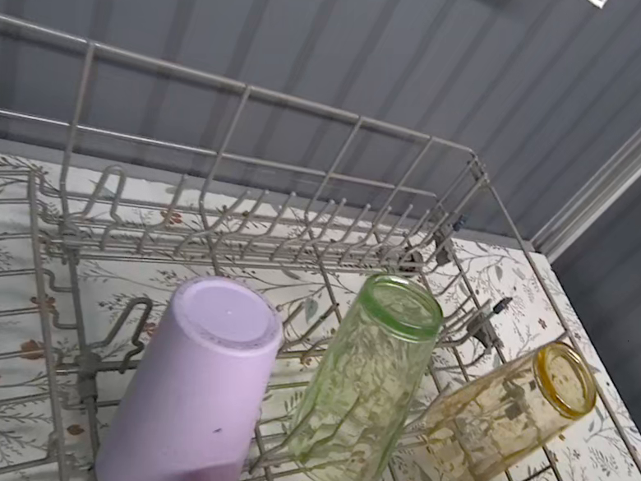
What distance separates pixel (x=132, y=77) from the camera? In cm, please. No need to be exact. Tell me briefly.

56 cm from the camera.

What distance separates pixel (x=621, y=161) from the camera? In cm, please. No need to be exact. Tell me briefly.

81 cm from the camera.

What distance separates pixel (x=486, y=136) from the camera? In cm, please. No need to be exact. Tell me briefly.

71 cm from the camera.

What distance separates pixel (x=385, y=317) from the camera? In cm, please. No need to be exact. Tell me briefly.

35 cm from the camera.

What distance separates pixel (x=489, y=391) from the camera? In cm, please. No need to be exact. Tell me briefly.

43 cm from the camera.

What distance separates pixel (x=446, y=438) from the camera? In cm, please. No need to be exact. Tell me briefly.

46 cm from the camera.

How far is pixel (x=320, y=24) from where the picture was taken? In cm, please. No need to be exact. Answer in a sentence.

I'd estimate 56 cm.

